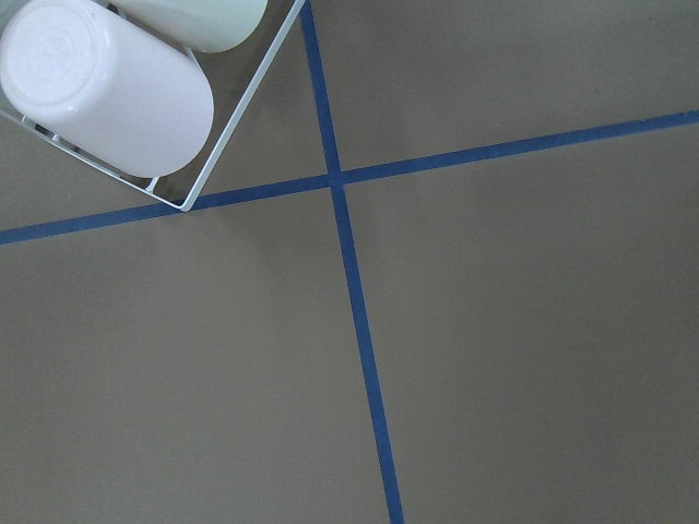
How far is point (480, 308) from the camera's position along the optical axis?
37.1 cm

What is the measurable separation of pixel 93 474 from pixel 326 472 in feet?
0.544

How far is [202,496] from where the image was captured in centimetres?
36.1

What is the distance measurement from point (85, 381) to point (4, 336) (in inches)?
2.66

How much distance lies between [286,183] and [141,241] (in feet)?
0.374

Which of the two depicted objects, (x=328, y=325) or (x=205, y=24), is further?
(x=328, y=325)

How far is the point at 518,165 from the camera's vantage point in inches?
14.87

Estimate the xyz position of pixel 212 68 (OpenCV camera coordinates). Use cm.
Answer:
(-10.2, -14.6, 37.8)

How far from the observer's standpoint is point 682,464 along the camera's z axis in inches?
14.43

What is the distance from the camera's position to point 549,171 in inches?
14.87

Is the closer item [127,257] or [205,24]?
[205,24]

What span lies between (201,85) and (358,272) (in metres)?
0.165

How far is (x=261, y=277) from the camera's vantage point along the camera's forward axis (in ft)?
1.216

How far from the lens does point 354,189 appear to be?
1.231 ft

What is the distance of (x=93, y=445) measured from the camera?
0.362 m

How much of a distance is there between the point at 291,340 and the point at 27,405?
194 millimetres

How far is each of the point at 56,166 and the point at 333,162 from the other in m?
0.204

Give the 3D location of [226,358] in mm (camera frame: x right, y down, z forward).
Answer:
(-89, 68, 367)

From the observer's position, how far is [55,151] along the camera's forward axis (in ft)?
1.227

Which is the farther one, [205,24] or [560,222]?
[560,222]

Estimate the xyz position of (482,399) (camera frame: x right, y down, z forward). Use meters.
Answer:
(0.096, 0.097, 0.368)
